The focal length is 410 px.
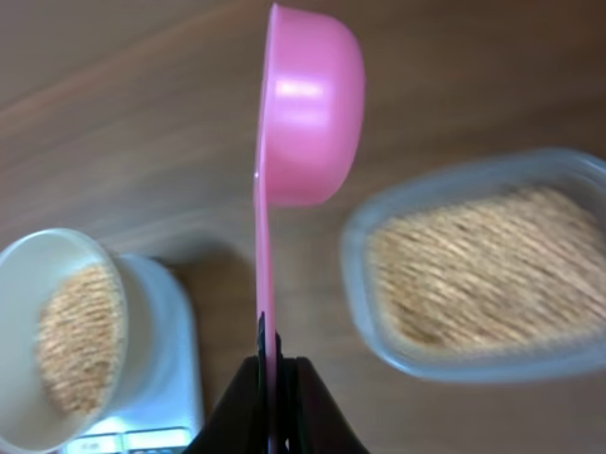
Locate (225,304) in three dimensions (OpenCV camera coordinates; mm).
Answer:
(-71, 70, 367)

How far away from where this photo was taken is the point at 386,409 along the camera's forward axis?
1.009 feet

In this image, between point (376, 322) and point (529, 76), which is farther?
point (529, 76)

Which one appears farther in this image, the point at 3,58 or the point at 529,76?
the point at 3,58

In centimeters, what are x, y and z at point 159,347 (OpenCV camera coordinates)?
(-12.0, 10.1, 33.5)

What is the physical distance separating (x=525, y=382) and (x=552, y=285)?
73 mm

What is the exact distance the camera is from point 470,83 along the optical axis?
339mm

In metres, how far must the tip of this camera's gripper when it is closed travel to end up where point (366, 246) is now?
0.187

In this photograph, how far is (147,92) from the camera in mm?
454

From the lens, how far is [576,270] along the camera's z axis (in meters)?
0.257

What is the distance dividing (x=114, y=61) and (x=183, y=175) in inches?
7.77

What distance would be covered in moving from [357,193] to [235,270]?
129 mm

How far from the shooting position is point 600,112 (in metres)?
0.305

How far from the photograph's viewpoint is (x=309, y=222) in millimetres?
358

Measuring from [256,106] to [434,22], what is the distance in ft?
0.575

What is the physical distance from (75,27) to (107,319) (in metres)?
0.335

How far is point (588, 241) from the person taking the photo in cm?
25.8

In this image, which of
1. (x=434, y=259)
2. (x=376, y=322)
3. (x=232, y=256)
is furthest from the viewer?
(x=232, y=256)

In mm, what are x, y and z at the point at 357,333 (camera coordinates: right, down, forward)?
(43, 84, 325)

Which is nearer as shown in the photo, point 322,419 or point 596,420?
point 322,419

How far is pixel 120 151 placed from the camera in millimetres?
448

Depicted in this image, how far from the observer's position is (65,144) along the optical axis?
481 mm

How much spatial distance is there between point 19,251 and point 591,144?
1.488 ft

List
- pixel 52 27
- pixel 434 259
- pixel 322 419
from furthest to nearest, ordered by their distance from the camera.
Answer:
pixel 52 27 > pixel 434 259 > pixel 322 419

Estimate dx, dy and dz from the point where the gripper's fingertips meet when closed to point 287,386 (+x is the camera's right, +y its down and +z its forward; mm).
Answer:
(3, -2, -12)

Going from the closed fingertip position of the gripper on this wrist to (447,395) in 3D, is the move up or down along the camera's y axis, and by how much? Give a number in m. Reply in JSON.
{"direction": "down", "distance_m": 0.086}

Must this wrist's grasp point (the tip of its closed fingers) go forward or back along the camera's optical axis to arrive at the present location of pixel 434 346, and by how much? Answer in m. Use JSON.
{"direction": "forward", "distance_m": 0.176}
